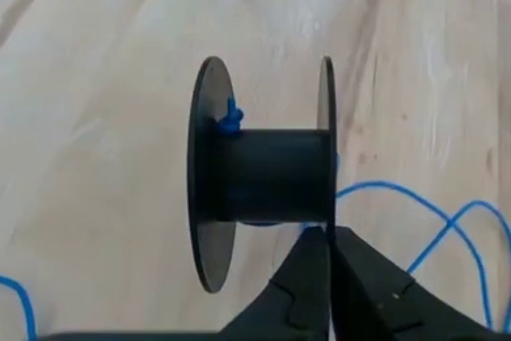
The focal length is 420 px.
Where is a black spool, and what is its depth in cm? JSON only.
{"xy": [261, 172], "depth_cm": 10.3}
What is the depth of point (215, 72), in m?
0.11
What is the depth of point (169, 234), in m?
0.18
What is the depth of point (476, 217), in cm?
23.1
